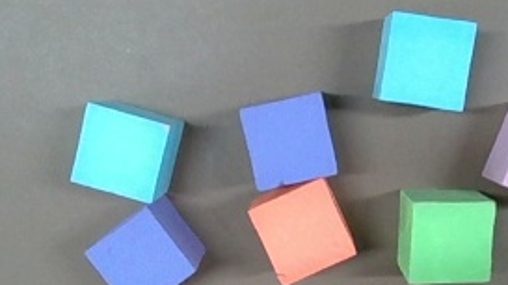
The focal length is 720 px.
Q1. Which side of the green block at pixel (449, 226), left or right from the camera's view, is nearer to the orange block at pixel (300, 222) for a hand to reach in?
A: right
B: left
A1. B

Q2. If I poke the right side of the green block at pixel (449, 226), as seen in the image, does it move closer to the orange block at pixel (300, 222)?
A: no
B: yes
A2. B

